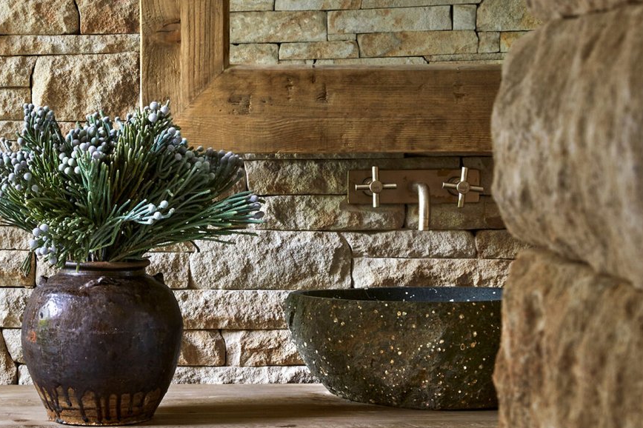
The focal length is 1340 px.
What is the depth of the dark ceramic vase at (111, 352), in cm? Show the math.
Endpoints: (101, 261), (101, 425)
Actual size ≈ 23.8 cm
Size in the image = 425 − 261 = 164 px
Depth = focal length × actual size / size in the image = 1340 × 23.8 / 164 = 194.5 cm
